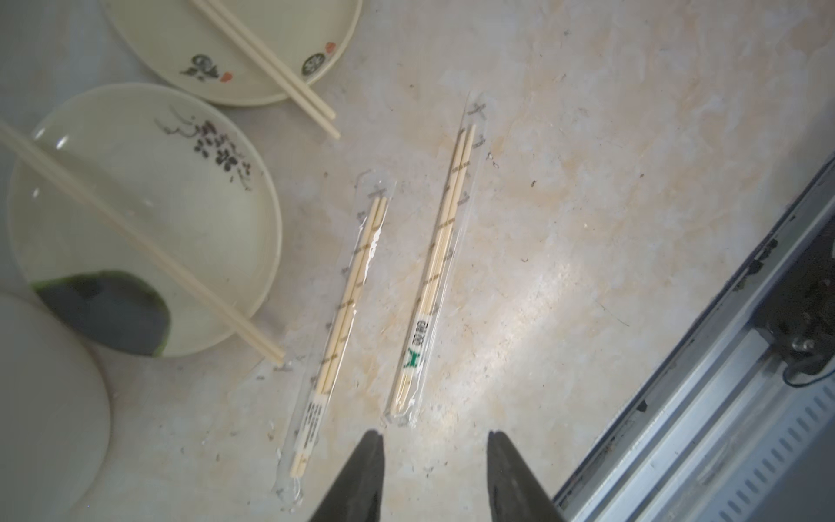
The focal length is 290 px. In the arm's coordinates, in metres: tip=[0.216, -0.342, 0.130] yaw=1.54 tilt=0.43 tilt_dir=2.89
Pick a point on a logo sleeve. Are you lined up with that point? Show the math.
Logo sleeve: pixel (416, 345)
Where the gripper would land: (411, 343)
Gap right in the image ≈ 0.004 m
Gap up in the image ≈ -0.001 m
Image right, in the arm's axes = (cos(yaw), sin(yaw)) = (cos(1.54), sin(1.54)) = (0.031, 1.000)
Image up, in the arm's axes = (-sin(yaw), cos(yaw)) = (-1.000, 0.031)
Move = gap right × image right + gap up × image up = 0.004 × (0.031, 1.000) + (-0.001) × (-1.000, 0.031) = (0.001, 0.004) m
New position = tip + move = (0.216, -0.342) + (0.001, 0.004) = (0.217, -0.338) m
Distance to move = √(0.001² + 0.004²) = 0.004 m
Lined up (within 0.02 m)? 0.004 < 0.02, so yes
